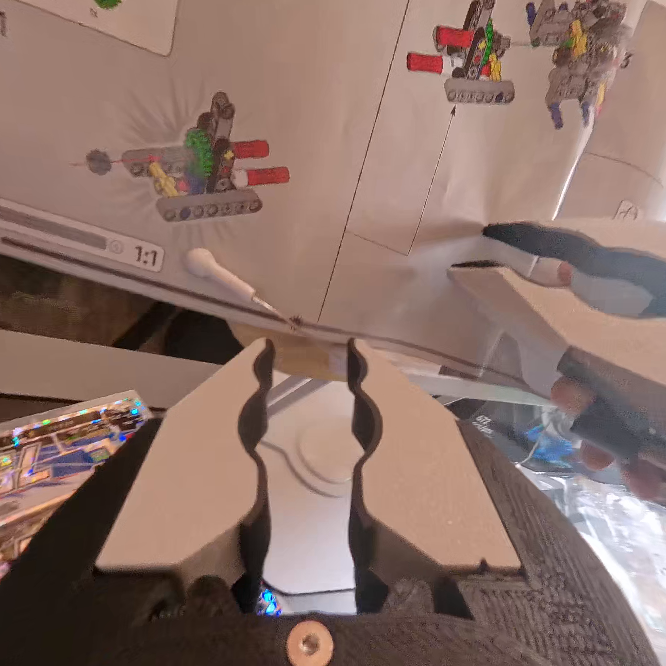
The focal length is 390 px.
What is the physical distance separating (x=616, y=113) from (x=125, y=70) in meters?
0.229

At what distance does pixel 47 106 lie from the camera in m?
0.125

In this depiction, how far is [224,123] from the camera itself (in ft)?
0.456

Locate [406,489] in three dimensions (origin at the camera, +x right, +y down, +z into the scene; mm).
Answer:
(14, 31, 74)

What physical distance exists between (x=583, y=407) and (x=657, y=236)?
0.238 feet

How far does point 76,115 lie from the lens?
0.416 ft

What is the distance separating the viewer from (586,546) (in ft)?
0.213

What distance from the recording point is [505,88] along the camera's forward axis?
0.575 ft

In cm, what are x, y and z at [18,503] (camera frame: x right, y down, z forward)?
(-17.9, 9.8, 20.0)

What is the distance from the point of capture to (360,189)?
0.528 ft

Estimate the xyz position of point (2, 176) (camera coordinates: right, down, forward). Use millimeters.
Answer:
(-108, -49, 128)

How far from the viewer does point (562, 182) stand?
0.202 meters

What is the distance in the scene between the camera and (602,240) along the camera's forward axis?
0.548 ft

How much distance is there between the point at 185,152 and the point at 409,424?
0.116m

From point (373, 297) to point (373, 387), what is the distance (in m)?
0.074

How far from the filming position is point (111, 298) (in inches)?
56.67

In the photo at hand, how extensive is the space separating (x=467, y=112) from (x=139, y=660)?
196mm
